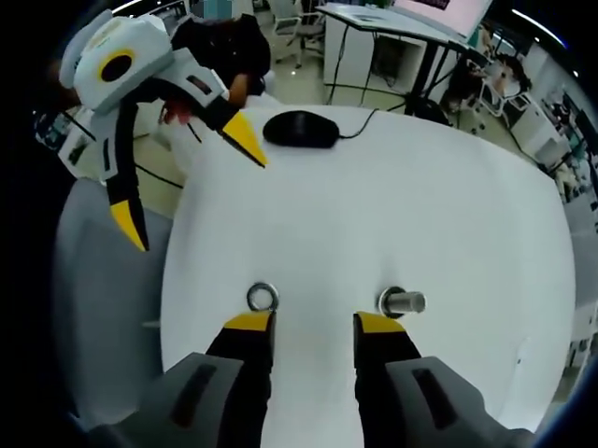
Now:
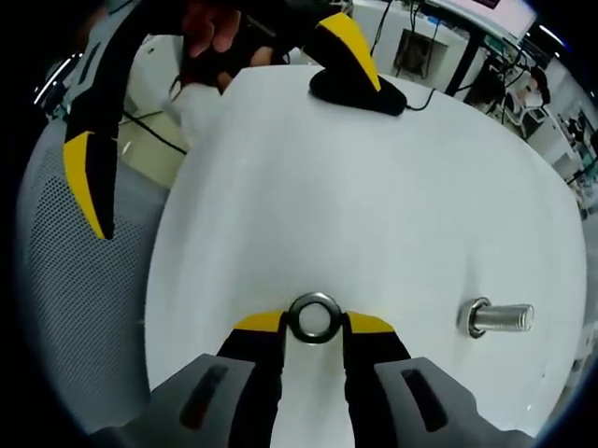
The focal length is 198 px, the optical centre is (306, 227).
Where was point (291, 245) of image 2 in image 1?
[249, 253]
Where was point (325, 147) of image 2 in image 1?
[271, 184]
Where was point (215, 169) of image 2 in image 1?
[201, 206]
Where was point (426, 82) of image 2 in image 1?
[400, 84]
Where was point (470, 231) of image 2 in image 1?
[387, 234]
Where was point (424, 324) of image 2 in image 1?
[343, 303]
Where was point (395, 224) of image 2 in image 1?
[317, 235]
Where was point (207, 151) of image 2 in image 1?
[195, 193]
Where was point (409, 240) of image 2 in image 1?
[328, 245]
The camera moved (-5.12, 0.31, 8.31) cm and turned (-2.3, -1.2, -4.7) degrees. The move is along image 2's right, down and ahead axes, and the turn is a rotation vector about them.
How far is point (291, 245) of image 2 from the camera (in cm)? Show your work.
Match in image 1: (249, 253)
Lens distortion: small
Without the rotation = (249, 253) rotated by (2.3, 1.2, 4.7) degrees = (252, 240)
Parallax in x = 252 − 291 = -39 px
Pixels from centre = 252 − 306 = -54 px
Depth = (focal length × move right − pixels from centre × move ahead) ÷ parallax = (198 × (-5.12) − (-54) × 8.31) ÷ (-39) = (-1013.76 − (-448.74)) ÷ (-39) = -565.02 ÷ (-39) = 14.5 cm
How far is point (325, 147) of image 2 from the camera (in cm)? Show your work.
Match in image 1: (271, 184)
Lens distortion: too large to triangulate
Depth by eye ≈ 16.6 cm
